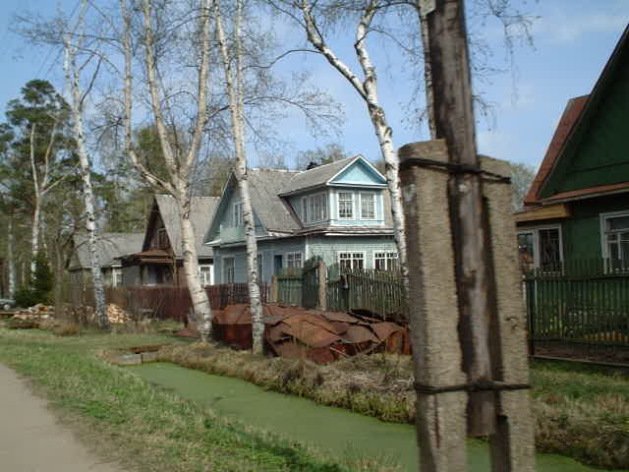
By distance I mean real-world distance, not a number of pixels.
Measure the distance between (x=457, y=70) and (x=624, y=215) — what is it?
48.2 ft

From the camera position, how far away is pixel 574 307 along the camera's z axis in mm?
11719

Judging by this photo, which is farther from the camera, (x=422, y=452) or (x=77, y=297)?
(x=77, y=297)

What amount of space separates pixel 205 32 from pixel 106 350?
837 centimetres

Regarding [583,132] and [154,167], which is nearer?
[583,132]

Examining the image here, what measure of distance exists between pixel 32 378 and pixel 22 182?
38.4 meters

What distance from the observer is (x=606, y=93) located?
1633 cm

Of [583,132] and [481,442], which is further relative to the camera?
[583,132]

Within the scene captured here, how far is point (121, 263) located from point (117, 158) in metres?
27.3

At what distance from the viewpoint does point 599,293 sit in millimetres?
11375

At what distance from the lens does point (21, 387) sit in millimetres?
10609

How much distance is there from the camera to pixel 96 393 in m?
9.59

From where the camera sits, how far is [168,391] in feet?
36.9

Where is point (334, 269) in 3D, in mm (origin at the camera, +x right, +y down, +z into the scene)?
(545, 917, 17906)

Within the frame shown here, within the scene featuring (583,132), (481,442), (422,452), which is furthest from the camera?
(583,132)

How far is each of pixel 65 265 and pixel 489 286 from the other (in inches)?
1841

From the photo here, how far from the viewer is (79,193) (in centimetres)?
4800

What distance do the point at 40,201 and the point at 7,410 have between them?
111 ft

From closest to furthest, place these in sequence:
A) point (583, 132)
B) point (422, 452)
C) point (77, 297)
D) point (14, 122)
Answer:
point (422, 452) < point (583, 132) < point (77, 297) < point (14, 122)

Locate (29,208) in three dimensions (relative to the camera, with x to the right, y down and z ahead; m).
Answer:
(-20.78, -1.97, 48.38)

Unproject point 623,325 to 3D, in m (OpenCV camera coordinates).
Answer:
(5.13, 1.49, 10.99)

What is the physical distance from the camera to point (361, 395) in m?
9.70

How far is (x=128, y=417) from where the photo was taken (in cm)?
781
